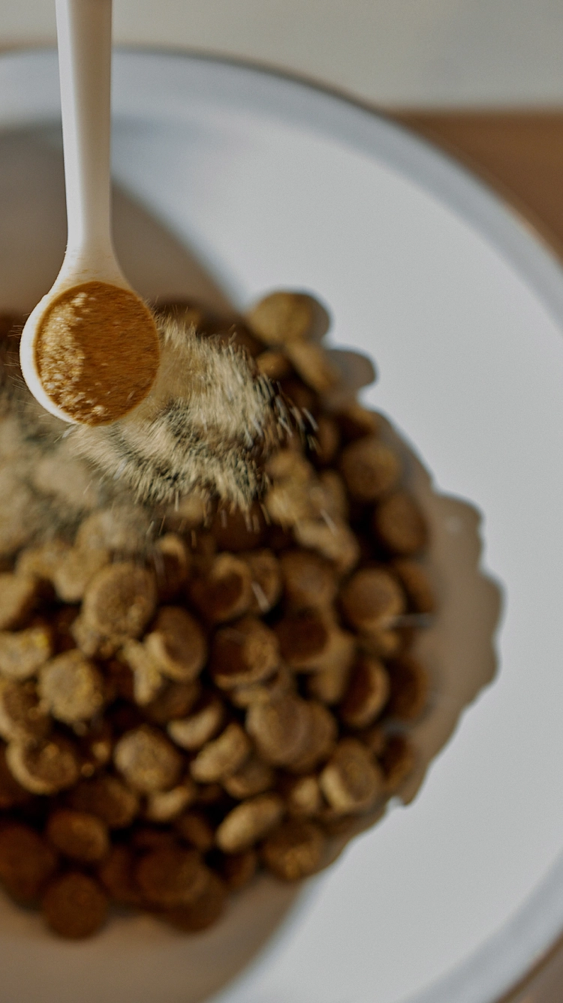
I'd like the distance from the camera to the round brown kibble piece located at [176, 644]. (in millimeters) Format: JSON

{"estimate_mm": 181}

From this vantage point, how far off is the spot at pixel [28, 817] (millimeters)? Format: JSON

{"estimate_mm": 187}

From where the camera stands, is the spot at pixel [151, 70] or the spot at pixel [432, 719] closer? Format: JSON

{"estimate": "spot at pixel [151, 70]"}

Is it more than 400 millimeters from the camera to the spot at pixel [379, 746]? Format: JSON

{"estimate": false}

